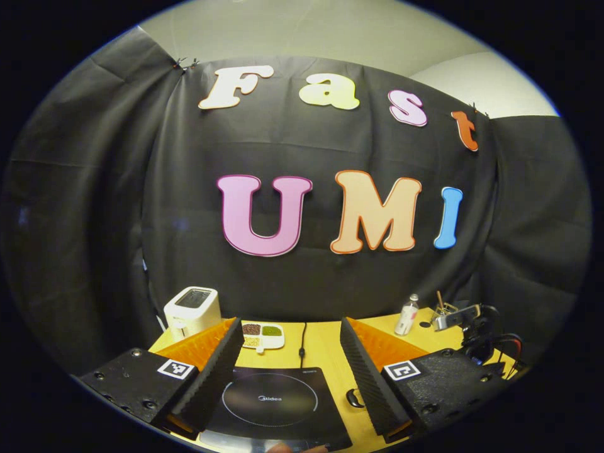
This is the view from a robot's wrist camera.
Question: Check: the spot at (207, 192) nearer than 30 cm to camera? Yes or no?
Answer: No

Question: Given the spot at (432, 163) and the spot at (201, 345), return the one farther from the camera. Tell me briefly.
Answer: The spot at (432, 163), by depth.

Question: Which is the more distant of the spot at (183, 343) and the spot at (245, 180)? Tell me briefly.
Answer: The spot at (245, 180) is further.

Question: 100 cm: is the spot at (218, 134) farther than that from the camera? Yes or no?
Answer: No

